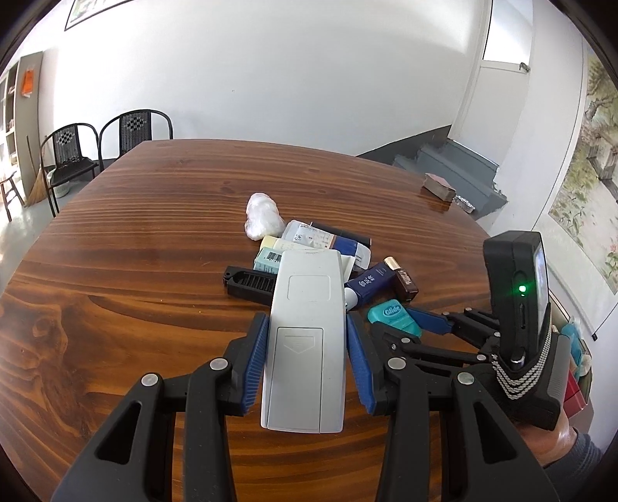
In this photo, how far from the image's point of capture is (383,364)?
0.07 meters

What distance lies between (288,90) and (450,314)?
1.82 meters

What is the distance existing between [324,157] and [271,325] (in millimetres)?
609

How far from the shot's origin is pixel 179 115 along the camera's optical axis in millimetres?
1453

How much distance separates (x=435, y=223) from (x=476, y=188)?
118.4cm

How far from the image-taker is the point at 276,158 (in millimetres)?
547

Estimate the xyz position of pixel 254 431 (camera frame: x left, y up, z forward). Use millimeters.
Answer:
(36, -121, 122)

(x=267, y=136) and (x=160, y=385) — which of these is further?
(x=267, y=136)

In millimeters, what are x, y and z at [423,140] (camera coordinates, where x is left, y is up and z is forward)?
(-1026, 1001, 1792)

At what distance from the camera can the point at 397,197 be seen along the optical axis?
0.52m

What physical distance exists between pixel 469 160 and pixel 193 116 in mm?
2236

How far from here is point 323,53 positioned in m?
1.30

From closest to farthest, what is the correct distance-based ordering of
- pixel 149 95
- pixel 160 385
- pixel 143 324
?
pixel 160 385 < pixel 143 324 < pixel 149 95

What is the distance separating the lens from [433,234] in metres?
0.41

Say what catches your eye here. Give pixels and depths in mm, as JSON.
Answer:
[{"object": "wooden table", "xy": [154, 239], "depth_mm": 243}, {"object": "grey-white remote", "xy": [307, 340], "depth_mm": 106}, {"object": "floss box", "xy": [390, 313], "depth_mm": 205}]

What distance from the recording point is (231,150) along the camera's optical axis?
541mm

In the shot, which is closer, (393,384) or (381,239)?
(393,384)

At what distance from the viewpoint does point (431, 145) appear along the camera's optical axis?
1.82 meters
